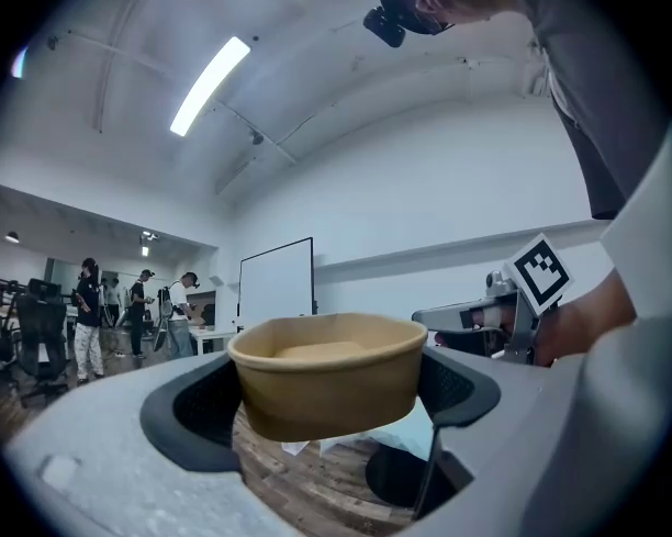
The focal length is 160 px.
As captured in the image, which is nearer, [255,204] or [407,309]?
[407,309]

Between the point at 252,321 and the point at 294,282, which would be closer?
the point at 294,282

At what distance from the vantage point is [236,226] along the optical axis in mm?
2685

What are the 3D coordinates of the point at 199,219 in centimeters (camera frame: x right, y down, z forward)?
(-229.8, -84.6, 225.5)

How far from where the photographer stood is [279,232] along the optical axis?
6.670ft

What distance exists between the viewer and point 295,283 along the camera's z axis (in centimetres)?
150.9

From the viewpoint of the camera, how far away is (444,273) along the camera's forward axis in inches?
47.66

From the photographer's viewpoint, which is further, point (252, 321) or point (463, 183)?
point (252, 321)

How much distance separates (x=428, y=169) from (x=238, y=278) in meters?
2.791

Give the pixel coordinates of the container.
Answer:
(328, 372)

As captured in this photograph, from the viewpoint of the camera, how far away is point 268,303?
5.442ft

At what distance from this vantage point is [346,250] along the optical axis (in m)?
1.511

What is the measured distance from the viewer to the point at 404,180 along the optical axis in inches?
52.90

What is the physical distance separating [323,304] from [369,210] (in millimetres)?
1045

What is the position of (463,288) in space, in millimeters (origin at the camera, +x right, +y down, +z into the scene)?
(1005, 152, 1118)

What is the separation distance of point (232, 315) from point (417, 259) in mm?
2729

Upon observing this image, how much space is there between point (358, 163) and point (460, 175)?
1020mm

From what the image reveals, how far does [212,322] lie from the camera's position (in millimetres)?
2622
